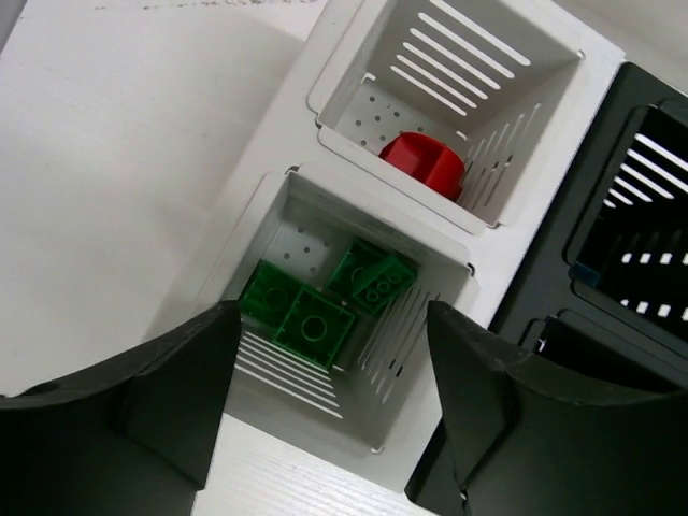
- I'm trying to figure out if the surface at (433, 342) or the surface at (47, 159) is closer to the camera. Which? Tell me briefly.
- Going with the surface at (433, 342).
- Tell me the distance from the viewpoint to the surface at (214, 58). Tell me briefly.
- Looks like 26.2 cm.
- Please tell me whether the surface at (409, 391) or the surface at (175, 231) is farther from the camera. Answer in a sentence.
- The surface at (175, 231) is farther.
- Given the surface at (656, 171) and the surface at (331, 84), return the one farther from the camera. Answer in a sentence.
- The surface at (656, 171), it's more distant.
